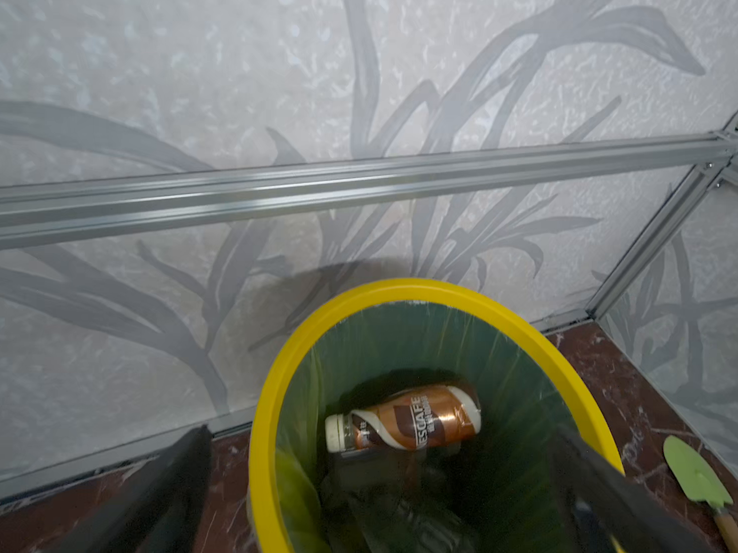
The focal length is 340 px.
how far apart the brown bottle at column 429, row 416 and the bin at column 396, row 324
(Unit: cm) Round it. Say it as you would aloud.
nine centimetres
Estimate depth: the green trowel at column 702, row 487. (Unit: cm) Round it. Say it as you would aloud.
fifty-two centimetres
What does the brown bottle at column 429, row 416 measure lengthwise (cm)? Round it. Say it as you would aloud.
sixteen centimetres
